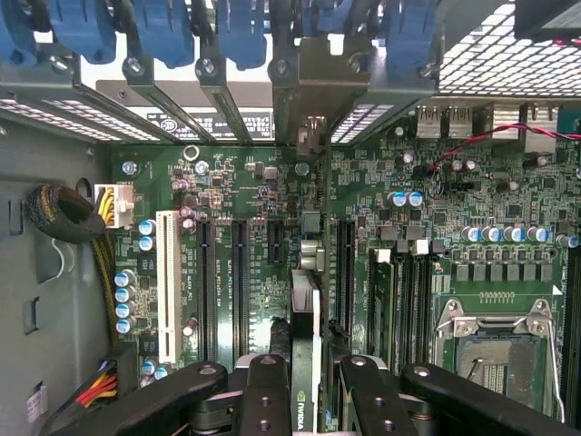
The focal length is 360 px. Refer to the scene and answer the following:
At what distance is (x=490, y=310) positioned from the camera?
217 millimetres

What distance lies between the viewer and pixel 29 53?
92 millimetres

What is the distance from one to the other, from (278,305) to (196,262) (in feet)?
0.180

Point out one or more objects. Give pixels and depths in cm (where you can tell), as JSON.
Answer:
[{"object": "open CPU socket", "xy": [495, 350], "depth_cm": 21.8}, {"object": "gpu", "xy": [303, 309]}, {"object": "motherboard", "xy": [245, 200], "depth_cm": 21.0}]

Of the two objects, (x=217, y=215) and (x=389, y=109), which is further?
(x=217, y=215)

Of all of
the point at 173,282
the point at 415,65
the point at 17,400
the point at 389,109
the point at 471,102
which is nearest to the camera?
the point at 415,65

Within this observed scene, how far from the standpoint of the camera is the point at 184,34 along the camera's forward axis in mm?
88

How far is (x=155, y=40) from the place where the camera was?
0.088m

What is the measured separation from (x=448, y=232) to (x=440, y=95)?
82mm

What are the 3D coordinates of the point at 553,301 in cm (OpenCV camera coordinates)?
(16.3, 4.9, 21.9)

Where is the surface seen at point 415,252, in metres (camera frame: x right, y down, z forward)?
(0.070, 0.017, 0.198)

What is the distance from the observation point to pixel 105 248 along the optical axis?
0.201 metres

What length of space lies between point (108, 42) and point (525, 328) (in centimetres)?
25.6

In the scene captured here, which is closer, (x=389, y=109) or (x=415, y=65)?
(x=415, y=65)

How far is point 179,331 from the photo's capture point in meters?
0.207

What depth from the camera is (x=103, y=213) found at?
0.177 metres

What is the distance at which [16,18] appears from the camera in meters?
0.087

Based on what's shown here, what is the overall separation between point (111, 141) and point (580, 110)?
263 mm
